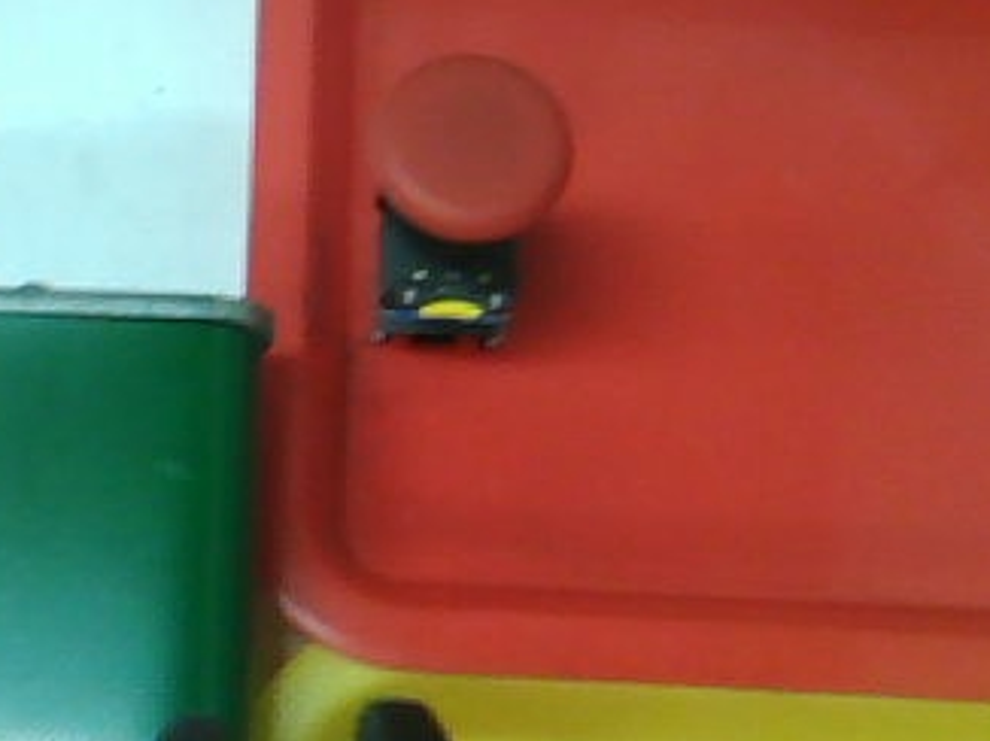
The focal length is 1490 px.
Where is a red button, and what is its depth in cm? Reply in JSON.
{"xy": [469, 135], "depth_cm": 28.6}
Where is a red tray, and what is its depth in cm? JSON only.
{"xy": [876, 396], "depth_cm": 34.6}
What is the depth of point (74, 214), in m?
0.36
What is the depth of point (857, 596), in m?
0.33
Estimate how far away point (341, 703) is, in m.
0.30
